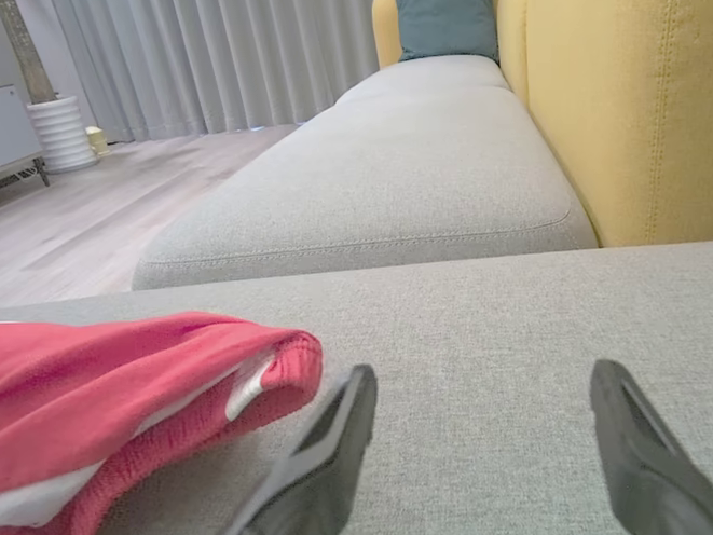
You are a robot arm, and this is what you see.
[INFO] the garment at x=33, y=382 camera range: 21 cm
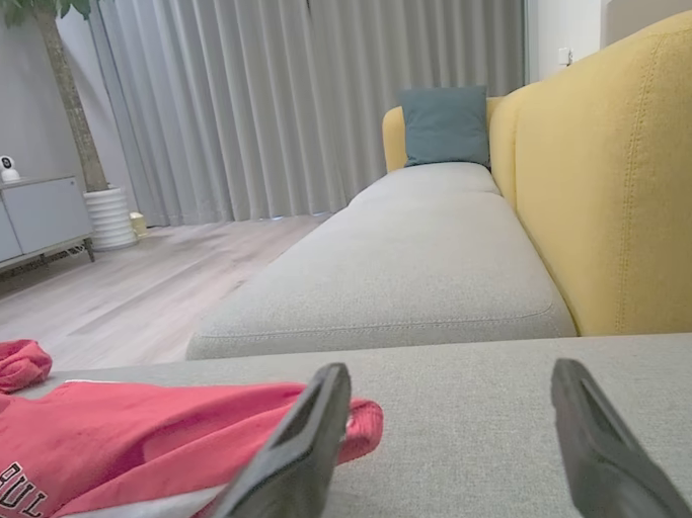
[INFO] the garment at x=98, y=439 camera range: 27 cm
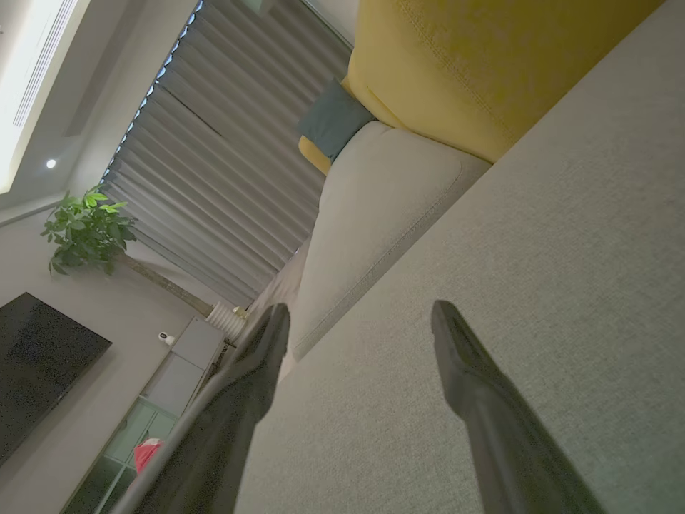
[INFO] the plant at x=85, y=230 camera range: 315 cm
